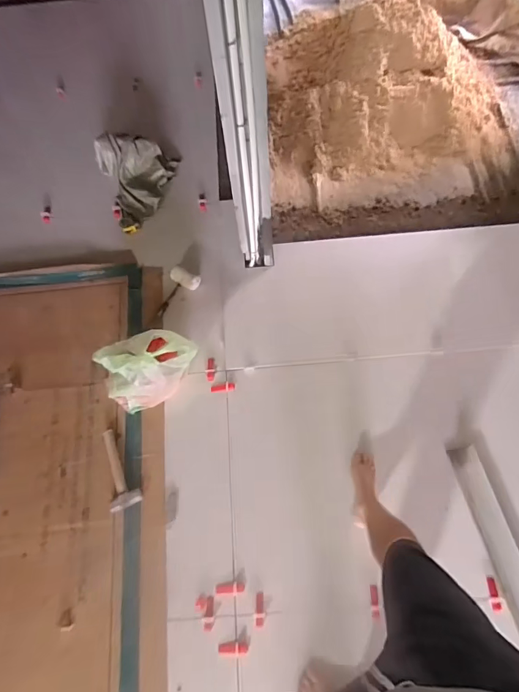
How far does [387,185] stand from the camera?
1784 mm

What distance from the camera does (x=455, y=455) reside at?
132.9 cm

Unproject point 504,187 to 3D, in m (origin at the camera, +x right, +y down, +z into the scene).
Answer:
(0.996, -0.643, 1.709)

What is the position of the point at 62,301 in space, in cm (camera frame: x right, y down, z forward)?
(-76.8, -17.3, 163.6)

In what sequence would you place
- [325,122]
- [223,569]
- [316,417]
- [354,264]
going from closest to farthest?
[223,569]
[316,417]
[354,264]
[325,122]

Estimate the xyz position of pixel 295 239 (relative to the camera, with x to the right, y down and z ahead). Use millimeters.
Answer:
(146, -428, 1685)

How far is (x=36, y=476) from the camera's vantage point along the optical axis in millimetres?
1370

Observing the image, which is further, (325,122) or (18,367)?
(325,122)

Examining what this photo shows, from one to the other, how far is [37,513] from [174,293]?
85.9cm

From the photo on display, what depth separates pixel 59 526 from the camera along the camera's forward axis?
4.308 ft

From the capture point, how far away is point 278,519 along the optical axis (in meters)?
1.323

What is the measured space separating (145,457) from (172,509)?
0.185 metres

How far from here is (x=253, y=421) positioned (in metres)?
1.418

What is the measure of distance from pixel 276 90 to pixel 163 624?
2092 millimetres

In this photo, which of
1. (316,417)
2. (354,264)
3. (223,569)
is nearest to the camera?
(223,569)

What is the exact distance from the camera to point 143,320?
1556 mm

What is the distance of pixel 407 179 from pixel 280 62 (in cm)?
83.5

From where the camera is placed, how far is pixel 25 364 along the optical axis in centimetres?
150.6

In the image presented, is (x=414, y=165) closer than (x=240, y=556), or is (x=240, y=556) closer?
(x=240, y=556)

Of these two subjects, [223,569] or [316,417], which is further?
[316,417]

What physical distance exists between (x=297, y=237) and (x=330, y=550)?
1.137m

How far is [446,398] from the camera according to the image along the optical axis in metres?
1.359

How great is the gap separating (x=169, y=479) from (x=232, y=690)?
586mm
